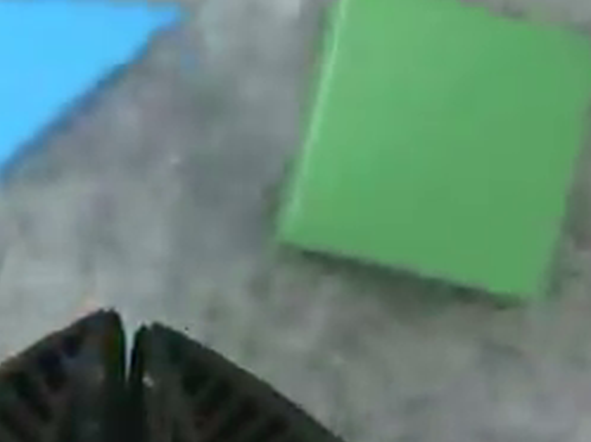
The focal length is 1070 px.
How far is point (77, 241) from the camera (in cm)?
14.3
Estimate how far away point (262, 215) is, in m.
0.15
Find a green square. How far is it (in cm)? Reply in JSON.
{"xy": [452, 108], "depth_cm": 13.8}
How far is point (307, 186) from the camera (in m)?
0.14
